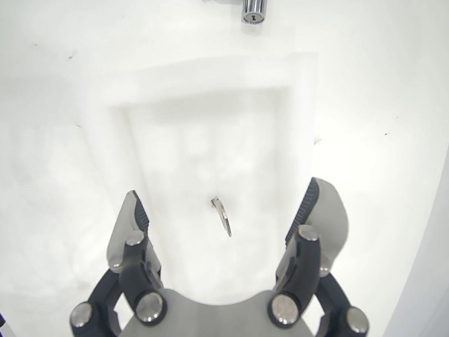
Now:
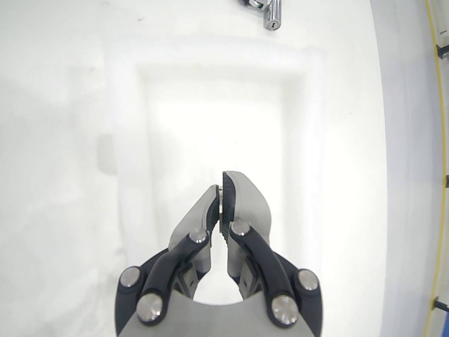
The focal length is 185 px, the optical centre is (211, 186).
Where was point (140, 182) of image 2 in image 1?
[98, 226]
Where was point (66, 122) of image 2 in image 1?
[30, 178]
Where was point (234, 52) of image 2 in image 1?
[195, 72]
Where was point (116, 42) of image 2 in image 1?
[54, 91]
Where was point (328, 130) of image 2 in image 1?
[343, 162]
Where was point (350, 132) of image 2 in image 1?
[384, 162]
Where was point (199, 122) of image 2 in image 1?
[152, 168]
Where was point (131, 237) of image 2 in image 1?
[98, 267]
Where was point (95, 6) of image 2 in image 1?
[27, 53]
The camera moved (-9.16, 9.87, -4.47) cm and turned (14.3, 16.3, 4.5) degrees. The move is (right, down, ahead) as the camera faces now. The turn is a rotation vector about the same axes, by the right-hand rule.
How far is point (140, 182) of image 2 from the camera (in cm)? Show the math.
Match in image 1: (98, 226)
Lens distortion: small
Without the rotation = (98, 226) rotated by (-14.3, -16.3, -4.5) degrees = (-7, 314)
Parallax in x = -7 − 140 = -147 px
Pixels from centre = -7 − 211 = -218 px
Depth = (focal length × move right − pixels from centre × move ahead) ÷ parallax = (185 × (-9.16) − (-218) × (-4.47)) ÷ (-147) = (-1694.6 − 974.46) ÷ (-147) = -2669.06 ÷ (-147) = 18.2 cm
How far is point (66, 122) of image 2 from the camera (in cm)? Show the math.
Match in image 1: (30, 178)
Lens distortion: too large to triangulate
Estimated depth ≈ 15.3 cm
